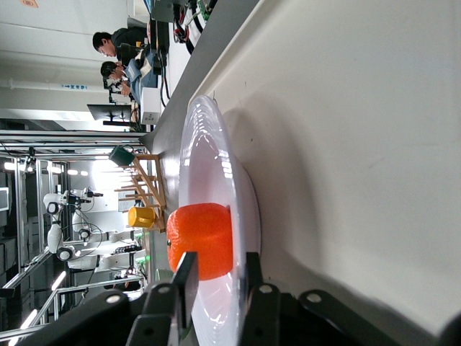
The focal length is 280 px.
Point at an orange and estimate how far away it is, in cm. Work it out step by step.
Pixel: (202, 246)
Opposite edges: (198, 204), (201, 279)
Apparent size = sqrt((201 - 198)**2 + (279 - 204)**2) = 75 px
Physical size ~ 5.9 cm
Depth = focal length * physical size / apparent size = 280 * 5.9 / 75 = 22.0 cm
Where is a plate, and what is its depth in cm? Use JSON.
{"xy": [216, 166], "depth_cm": 27.5}
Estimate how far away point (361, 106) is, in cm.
11.4
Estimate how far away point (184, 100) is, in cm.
52.7
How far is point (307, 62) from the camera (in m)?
0.147
